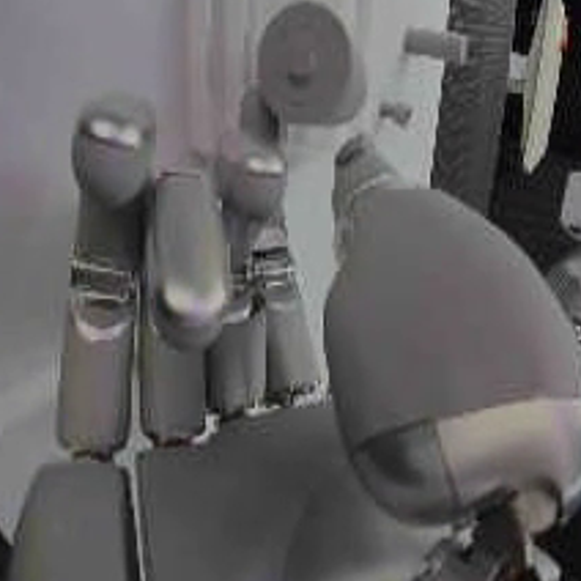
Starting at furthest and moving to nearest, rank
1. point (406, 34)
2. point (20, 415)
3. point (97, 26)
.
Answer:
point (406, 34)
point (20, 415)
point (97, 26)

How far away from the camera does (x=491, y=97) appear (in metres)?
0.483

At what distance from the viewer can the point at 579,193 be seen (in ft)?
0.901

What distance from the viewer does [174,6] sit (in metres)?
0.110

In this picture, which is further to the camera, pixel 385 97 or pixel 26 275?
pixel 385 97

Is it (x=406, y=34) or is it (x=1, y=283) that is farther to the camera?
(x=406, y=34)

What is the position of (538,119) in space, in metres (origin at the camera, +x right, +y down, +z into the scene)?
(1.001, -0.512, 1.190)

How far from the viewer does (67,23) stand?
0.087 m

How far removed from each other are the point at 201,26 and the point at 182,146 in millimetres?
37

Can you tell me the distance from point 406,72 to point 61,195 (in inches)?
9.38

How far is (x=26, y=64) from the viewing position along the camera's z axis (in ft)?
0.274

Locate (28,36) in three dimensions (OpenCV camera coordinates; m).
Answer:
(-0.079, -0.054, 0.081)

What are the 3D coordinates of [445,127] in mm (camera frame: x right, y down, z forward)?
(166, -135, 351)

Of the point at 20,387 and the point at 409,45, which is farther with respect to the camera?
the point at 409,45

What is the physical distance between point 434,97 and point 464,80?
4.32 inches

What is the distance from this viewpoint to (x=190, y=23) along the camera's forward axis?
11.6cm

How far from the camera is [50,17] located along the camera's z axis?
0.083 m

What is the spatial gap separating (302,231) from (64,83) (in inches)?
5.43

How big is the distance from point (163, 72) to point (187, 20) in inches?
0.72

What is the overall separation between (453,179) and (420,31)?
24.4 centimetres

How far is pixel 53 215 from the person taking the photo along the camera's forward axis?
0.106 meters

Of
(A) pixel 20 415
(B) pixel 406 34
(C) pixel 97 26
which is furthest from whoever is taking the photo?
(B) pixel 406 34

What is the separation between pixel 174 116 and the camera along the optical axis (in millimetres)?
126
